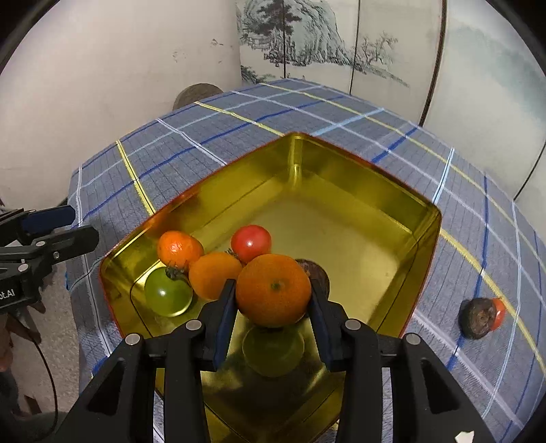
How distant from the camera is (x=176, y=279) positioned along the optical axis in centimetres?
13.0

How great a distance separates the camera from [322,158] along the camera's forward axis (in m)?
0.211

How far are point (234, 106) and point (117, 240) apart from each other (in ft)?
1.194

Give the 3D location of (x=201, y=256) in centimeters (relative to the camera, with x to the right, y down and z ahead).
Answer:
(-5.3, 1.9, 15.4)

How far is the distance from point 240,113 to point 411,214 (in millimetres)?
352

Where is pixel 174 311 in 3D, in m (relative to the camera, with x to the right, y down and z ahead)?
(-0.068, 0.056, 0.127)

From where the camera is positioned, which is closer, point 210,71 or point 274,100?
point 274,100

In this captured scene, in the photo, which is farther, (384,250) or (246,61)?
(246,61)

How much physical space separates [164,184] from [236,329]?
200mm

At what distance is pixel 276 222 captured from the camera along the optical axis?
197 mm

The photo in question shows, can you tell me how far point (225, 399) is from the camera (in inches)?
4.20

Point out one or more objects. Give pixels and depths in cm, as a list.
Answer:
- dark brown fruit (317, 272): 14.2 cm
- red tomato (250, 243): 15.3 cm
- orange mandarin (273, 289): 9.6 cm
- green tomato (167, 296): 12.5 cm
- orange tomato (213, 279): 13.4 cm
- gold tin (339, 152): 19.3 cm

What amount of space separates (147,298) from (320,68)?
51.87 inches

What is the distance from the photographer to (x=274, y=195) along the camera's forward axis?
0.217m

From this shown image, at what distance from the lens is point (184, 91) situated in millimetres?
1196

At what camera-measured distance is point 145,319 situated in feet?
0.459

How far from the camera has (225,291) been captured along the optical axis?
103 millimetres

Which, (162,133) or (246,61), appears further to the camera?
(246,61)
